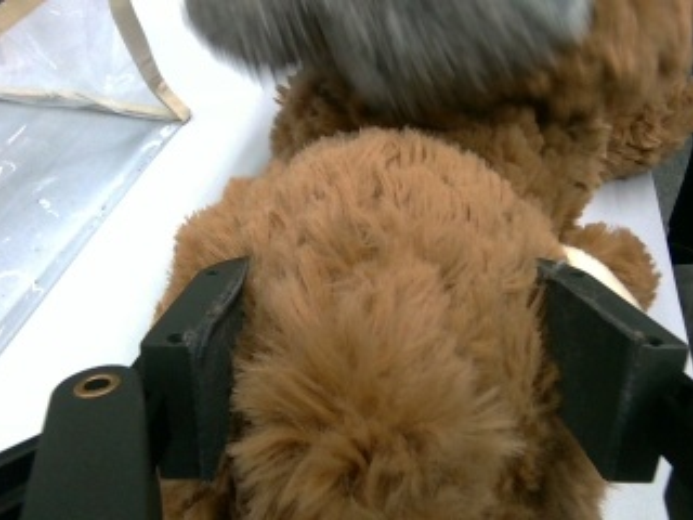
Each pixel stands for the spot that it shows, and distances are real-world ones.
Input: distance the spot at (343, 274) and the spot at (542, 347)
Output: 40 millimetres
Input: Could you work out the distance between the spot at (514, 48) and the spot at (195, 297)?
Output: 119 millimetres
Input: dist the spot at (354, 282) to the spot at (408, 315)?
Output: 12 millimetres
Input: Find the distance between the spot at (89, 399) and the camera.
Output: 62 millimetres
